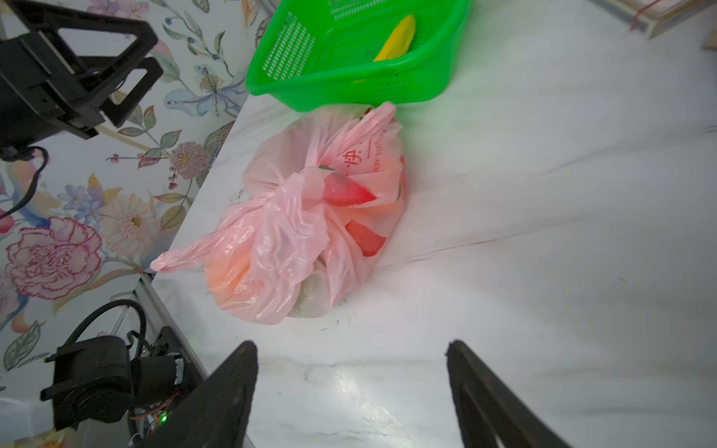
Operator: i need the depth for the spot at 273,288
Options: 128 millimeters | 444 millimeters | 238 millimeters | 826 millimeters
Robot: 238 millimeters
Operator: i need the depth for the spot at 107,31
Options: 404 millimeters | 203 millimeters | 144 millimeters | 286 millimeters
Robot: 203 millimeters
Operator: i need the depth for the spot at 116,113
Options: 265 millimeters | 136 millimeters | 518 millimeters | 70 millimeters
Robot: 265 millimeters
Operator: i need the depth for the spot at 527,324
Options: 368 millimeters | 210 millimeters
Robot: 210 millimeters
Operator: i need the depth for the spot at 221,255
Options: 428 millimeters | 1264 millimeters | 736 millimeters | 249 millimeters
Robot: 249 millimeters
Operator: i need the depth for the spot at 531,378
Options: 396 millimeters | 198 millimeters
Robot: 198 millimeters
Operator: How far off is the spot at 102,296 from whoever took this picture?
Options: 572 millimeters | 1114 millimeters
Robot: 572 millimeters
